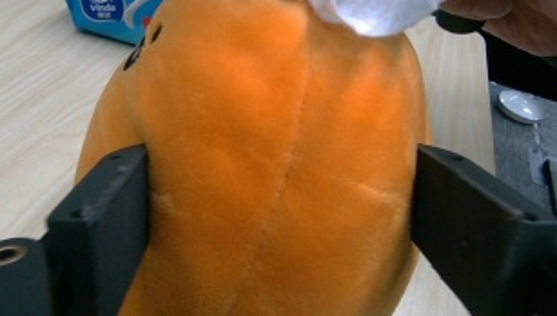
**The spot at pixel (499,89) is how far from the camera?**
The spot at pixel (499,89) sits about 160.6 cm away.

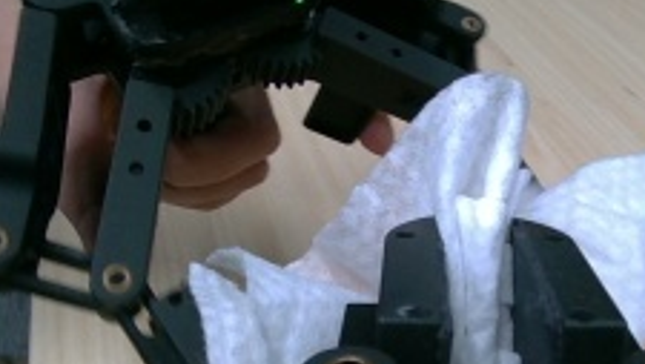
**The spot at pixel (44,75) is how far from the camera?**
The spot at pixel (44,75) sits about 15.1 cm away.

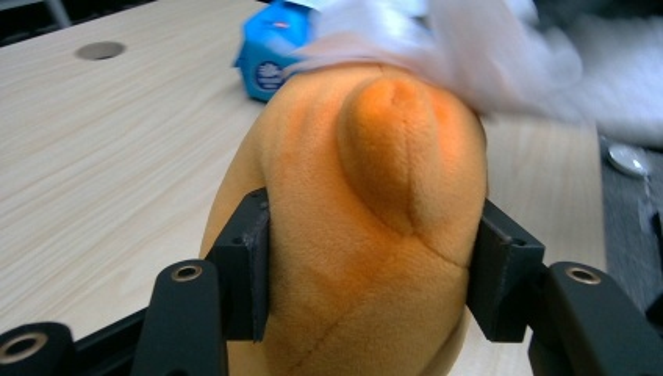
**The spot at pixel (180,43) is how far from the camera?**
The spot at pixel (180,43) sits about 41.0 cm away.

